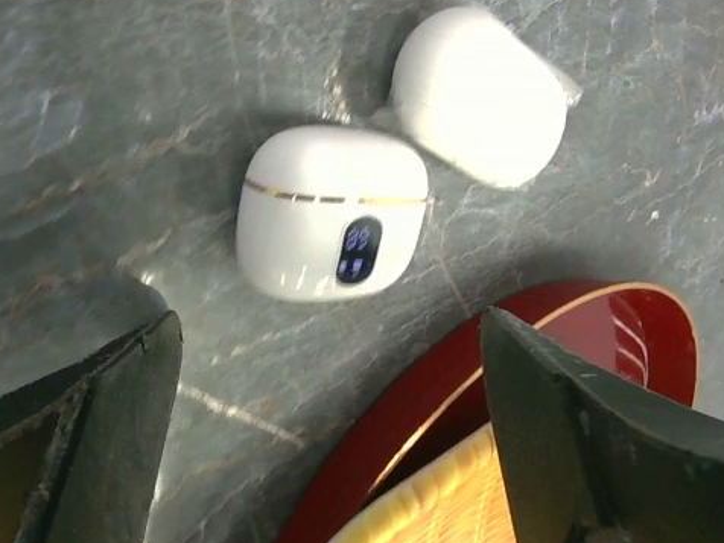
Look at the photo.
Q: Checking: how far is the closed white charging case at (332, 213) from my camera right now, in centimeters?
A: 14.2 centimeters
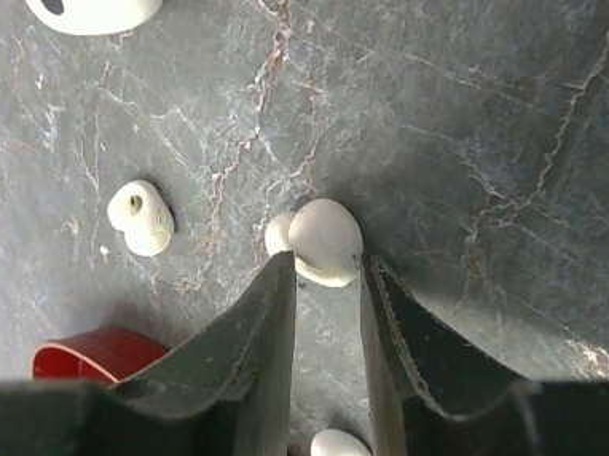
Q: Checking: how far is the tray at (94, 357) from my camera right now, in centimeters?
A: 26.7 centimeters
